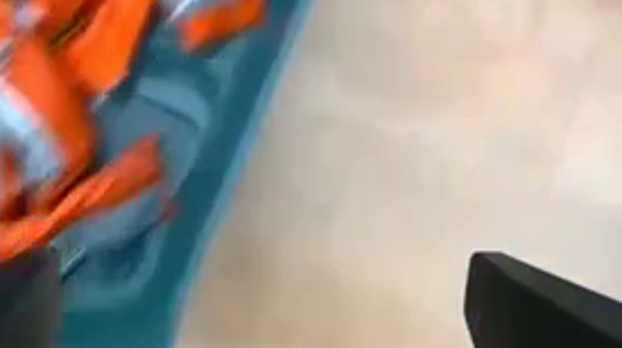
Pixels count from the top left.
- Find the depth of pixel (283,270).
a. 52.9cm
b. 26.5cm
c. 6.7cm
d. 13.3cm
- b.
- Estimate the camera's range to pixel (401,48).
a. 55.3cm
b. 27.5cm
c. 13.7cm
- b.
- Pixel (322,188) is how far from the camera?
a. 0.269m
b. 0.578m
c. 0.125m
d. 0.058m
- a.
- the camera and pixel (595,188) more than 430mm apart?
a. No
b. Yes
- a.
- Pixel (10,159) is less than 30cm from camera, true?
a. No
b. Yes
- b.
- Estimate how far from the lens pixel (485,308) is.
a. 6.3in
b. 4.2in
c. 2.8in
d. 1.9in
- b.
